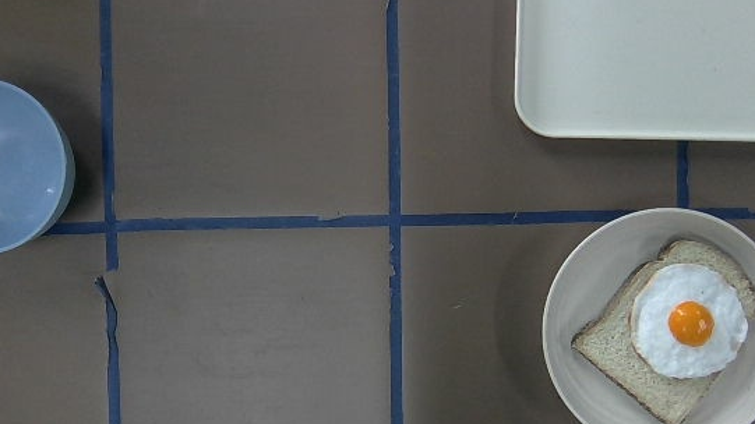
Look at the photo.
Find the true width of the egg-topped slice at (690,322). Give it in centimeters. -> It measures about 9.1cm.
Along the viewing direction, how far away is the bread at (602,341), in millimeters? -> It's about 522mm away.
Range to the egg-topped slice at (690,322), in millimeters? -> The depth is 508mm.
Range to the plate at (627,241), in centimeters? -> It's 52.8cm away.
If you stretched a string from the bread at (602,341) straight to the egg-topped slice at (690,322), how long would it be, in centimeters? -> The distance is about 6.8cm.
